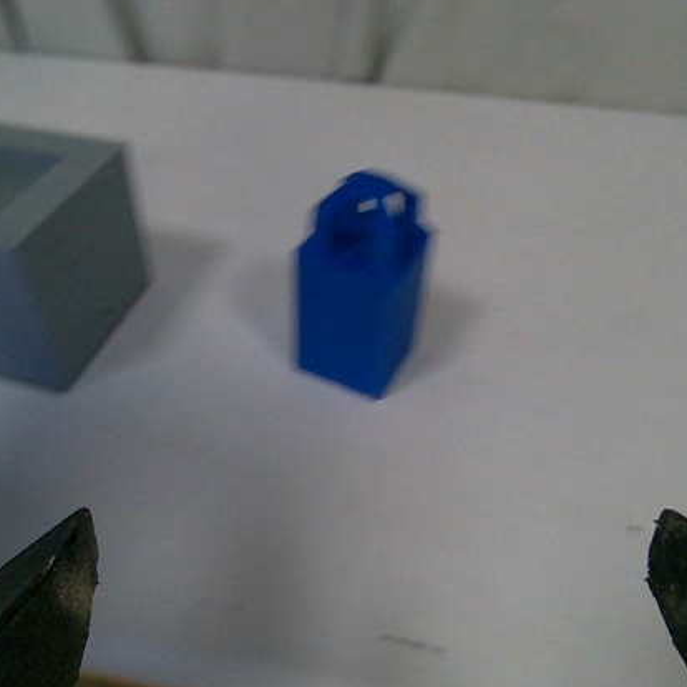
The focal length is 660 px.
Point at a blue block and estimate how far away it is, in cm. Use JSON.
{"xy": [360, 264], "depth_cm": 26.3}
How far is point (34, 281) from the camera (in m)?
0.263
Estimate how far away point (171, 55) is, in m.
0.557
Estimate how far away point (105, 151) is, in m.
0.298
